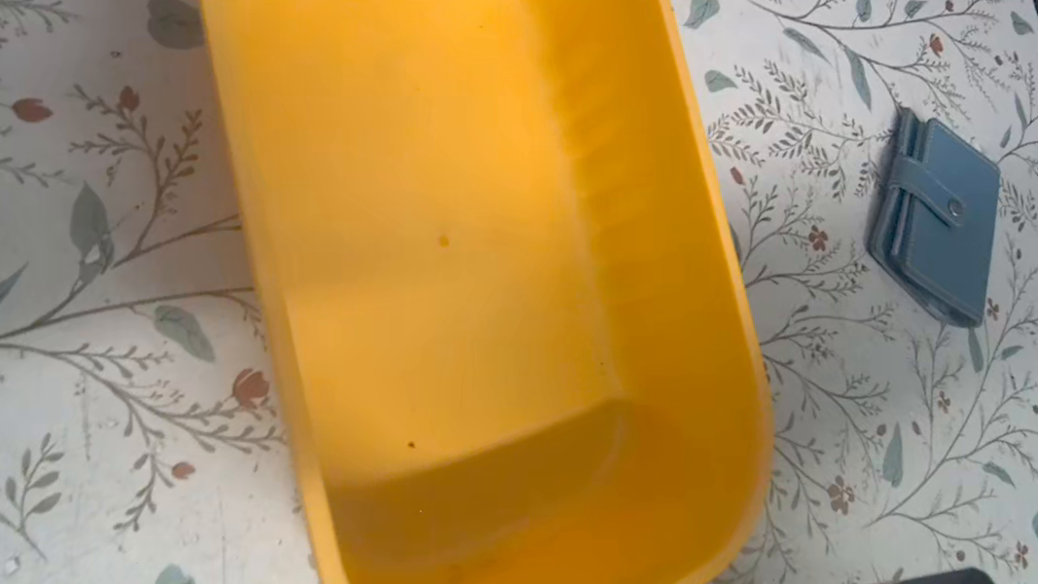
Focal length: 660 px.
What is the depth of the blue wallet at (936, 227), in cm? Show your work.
Actual span ≈ 10.6 cm
Edges: (920, 303), (957, 137)
Span in the image = sqrt((957 - 920)^2 + (303 - 137)^2) = 170 px
Depth = focal length * actual span / span in the image = 660 * 10.6 / 170 = 41.2 cm
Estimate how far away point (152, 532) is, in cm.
19.8
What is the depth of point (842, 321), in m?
0.358
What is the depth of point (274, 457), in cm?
21.7
